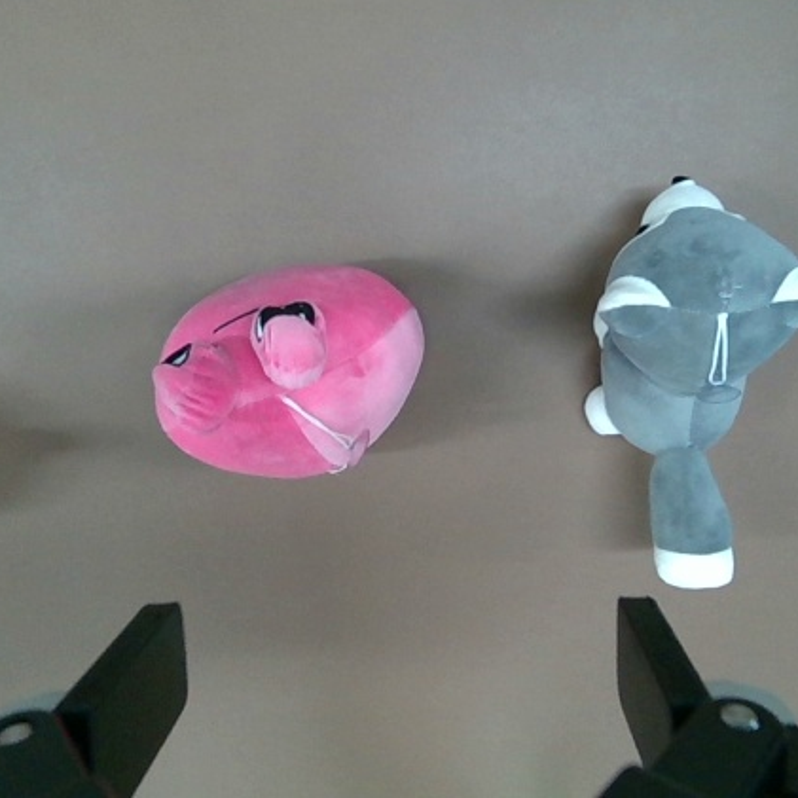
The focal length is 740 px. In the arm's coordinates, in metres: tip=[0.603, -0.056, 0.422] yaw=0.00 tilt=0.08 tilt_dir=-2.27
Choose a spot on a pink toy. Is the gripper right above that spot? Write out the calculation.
Pink toy: pixel (287, 370)
Where the gripper would land: (459, 326)
Error right in the picture: about -0.088 m
Error up in the picture: about 0.004 m
Picture right, in the arm's axes = (cos(yaw), sin(yaw)) = (cos(0.00), sin(0.00)) = (1.000, 0.000)
Picture up, in the arm's axes = (-sin(yaw), cos(yaw)) = (0.000, 1.000)
Move = error right * picture right + error up * picture up = -0.088 * (1.000, 0.000) + 0.004 * (0.000, 1.000) = (-0.088, 0.004) m
New position = tip + move = (0.603, -0.056) + (-0.088, 0.004) = (0.515, -0.052) m
Length of the move = sqrt((-0.088)^2 + 0.004^2) = 0.088 m
Lined up (within 0.02 m)? 0.088 >= 0.02, so no
